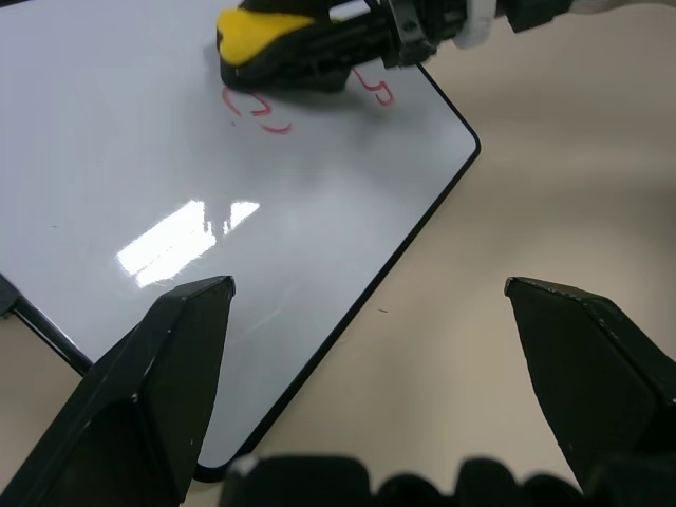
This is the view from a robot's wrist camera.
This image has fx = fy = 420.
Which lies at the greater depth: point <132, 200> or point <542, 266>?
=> Point <542, 266>
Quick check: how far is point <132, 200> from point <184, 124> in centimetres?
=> 4.5 centimetres
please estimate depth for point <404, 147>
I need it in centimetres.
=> 25.9 centimetres
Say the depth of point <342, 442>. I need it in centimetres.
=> 16.7 centimetres
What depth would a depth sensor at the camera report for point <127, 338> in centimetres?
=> 6.7 centimetres
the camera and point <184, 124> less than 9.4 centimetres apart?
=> No
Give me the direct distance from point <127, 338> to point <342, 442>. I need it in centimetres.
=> 12.3 centimetres
